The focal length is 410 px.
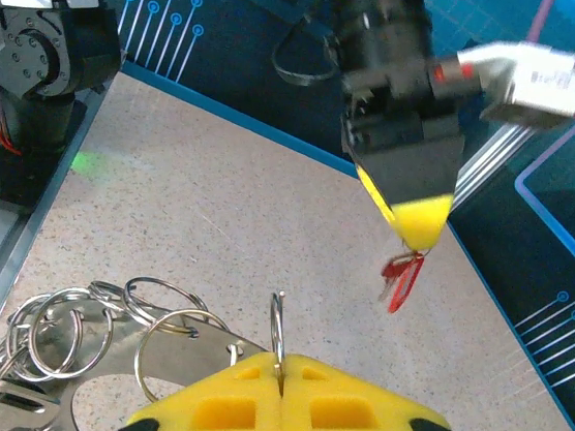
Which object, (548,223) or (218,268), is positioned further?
(548,223)

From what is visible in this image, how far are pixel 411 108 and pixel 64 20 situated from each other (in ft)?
0.856

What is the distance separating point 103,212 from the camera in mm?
393

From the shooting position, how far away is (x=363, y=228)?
0.660 meters

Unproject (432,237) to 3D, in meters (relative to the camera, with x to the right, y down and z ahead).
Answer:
(0.086, 0.013, 0.241)

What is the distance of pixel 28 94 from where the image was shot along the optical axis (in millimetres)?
326

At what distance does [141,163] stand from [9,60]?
0.601 ft

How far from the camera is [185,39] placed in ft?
2.182

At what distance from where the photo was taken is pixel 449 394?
476 mm

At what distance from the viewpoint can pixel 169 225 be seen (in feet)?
1.402

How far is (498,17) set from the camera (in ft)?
2.309

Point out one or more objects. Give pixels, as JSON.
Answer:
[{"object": "thin wire ring", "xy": [274, 324]}, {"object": "red-headed key", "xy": [400, 279]}]

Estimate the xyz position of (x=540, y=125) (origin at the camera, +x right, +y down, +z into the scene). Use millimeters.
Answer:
(151, -54, 245)

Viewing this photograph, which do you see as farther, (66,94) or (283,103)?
(283,103)

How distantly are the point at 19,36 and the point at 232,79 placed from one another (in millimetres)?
444

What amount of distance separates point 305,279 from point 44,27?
35.3cm

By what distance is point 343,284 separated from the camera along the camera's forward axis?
51.9 cm

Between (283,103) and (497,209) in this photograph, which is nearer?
(283,103)
